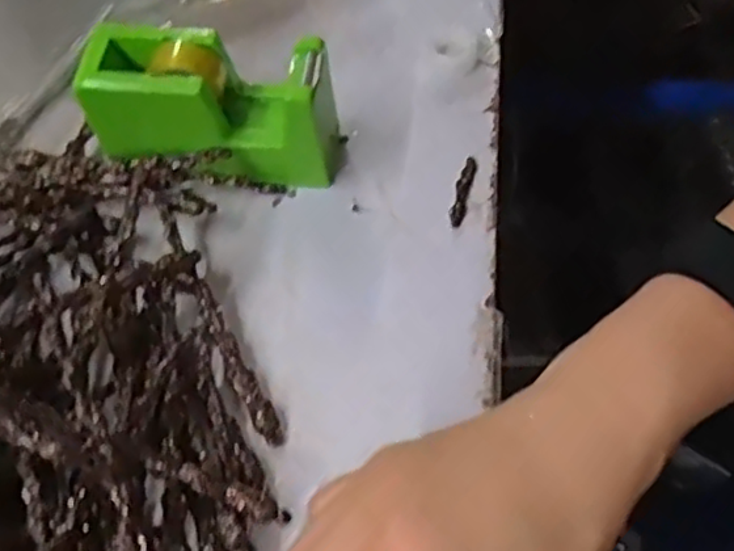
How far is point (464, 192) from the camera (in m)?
0.467
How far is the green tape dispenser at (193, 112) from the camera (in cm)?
45.4
